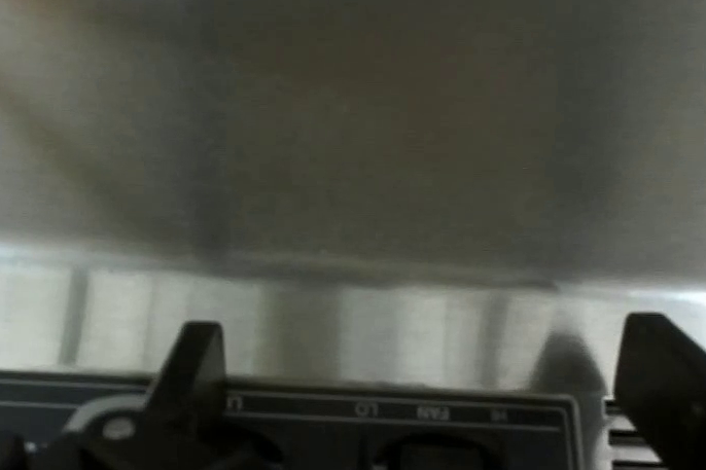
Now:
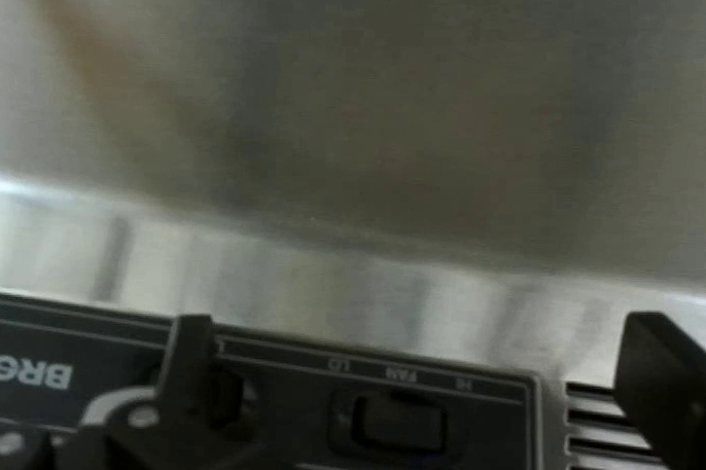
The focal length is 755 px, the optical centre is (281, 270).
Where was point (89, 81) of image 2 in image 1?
[62, 136]
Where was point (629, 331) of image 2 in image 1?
on the gripper
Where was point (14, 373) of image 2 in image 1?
hidden
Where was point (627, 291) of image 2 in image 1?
[660, 293]
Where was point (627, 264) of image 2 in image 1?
[660, 268]
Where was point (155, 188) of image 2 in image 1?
[147, 234]
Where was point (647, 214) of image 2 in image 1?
[686, 220]
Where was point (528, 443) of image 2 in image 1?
out of view
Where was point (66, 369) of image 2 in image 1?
hidden
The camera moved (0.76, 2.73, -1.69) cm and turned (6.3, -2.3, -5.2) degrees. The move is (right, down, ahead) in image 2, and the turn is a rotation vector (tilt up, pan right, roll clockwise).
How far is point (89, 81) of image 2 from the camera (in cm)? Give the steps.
Same point in image 1: (62, 136)
Lens distortion: small
Corrected for the turn = (62, 136) rotated by (-6.3, 2.3, 5.2) degrees = (106, 204)
Shift in y = 204 − 81 = 123 px
Pixels from centre = 204 − 270 = -66 px
Depth = (focal length × move down − pixels from centre × move ahead) / shift = (755 × 2.73 − (-66) × (-1.69)) / 123 = (2061.15 − 111.54) / 123 = 1949.61 / 123 = 15.9 cm
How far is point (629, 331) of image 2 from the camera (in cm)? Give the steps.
Same point in image 1: it moves with the camera, so can't triangulate
Depth by eye ≈ 15.7 cm
